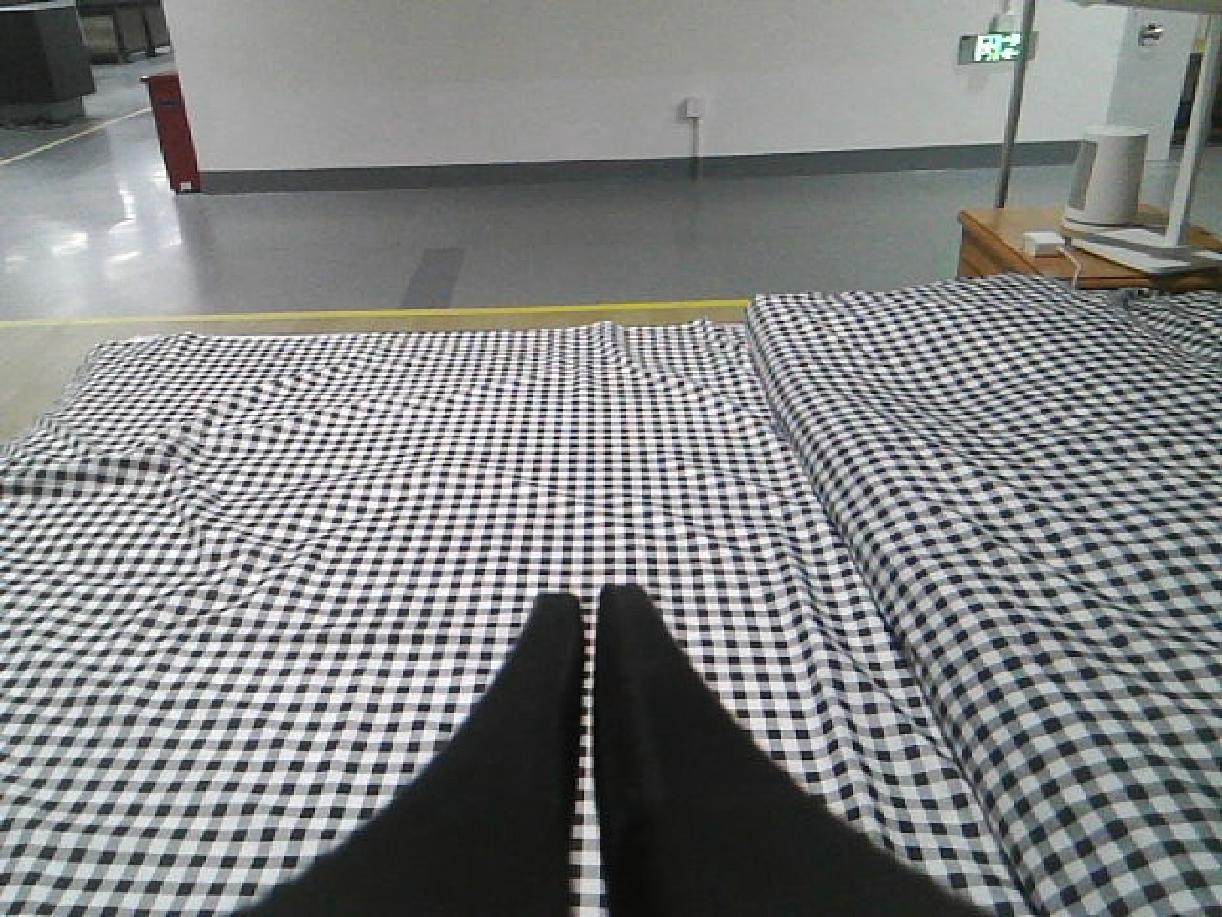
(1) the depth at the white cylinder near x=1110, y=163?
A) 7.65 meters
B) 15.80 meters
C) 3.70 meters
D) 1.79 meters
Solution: D
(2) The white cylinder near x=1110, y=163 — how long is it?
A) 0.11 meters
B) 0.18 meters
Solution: B
